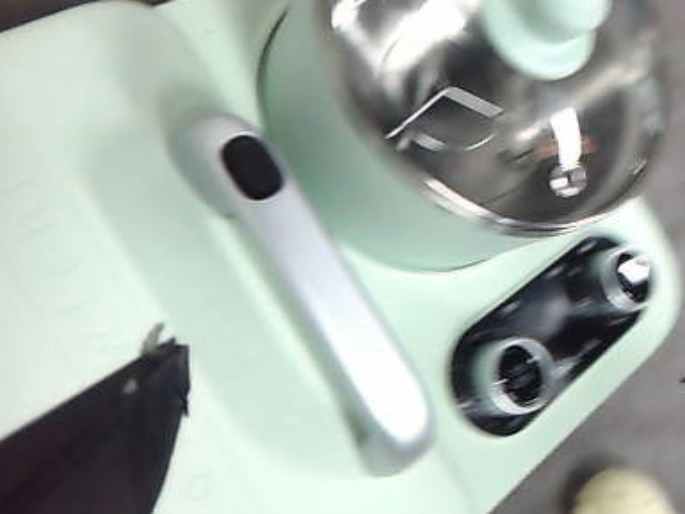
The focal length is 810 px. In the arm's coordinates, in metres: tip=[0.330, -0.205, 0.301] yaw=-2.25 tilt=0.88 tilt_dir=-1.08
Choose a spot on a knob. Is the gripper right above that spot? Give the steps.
Knob: pixel (515, 370)
Going straight down, the gripper lands at: (223, 461)
Error right in the image: about 0.123 m
Error up in the image: about 0.042 m
Image right, in the arm's axes = (cos(yaw), sin(yaw)) = (cos(-2.25), sin(-2.25)) = (-0.628, -0.778)
Image up, in the arm's axes = (-sin(yaw), cos(yaw)) = (0.778, -0.628)
Move = error right * image right + error up * image up = 0.123 * (-0.628, -0.778) + 0.042 * (0.778, -0.628) = (-0.045, -0.122) m
New position = tip + move = (0.330, -0.205) + (-0.045, -0.122) = (0.285, -0.327) m
Length of the move = sqrt((-0.045)^2 + (-0.122)^2) = 0.130 m
Lined up (within 0.02 m)? 0.130 >= 0.02, so no
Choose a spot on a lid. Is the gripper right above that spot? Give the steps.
Lid: pixel (488, 24)
Going straight down, the gripper lands at: (223, 461)
Error right in the image: about 0.062 m
Error up in the image: about 0.144 m
Image right, in the arm's axes = (cos(yaw), sin(yaw)) = (cos(-2.25), sin(-2.25)) = (-0.628, -0.778)
Image up, in the arm's axes = (-sin(yaw), cos(yaw)) = (0.778, -0.628)
Move = error right * image right + error up * image up = 0.062 * (-0.628, -0.778) + 0.144 * (0.778, -0.628) = (0.073, -0.139) m
New position = tip + move = (0.330, -0.205) + (0.073, -0.139) = (0.403, -0.344) m
Length of the move = sqrt(0.073^2 + (-0.139)^2) = 0.157 m
Lined up (within 0.02 m)? 0.157 >= 0.02, so no
